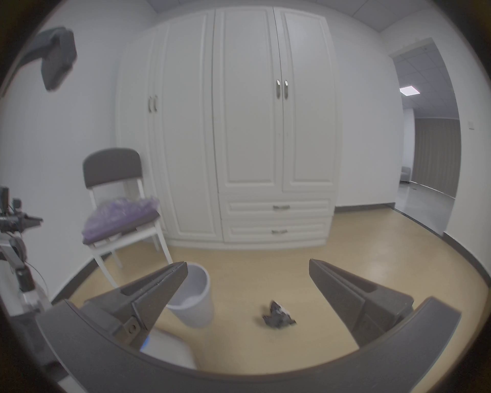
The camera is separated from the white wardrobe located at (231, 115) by 66.4 centimetres.
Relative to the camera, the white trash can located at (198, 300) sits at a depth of 36.4 centimetres.
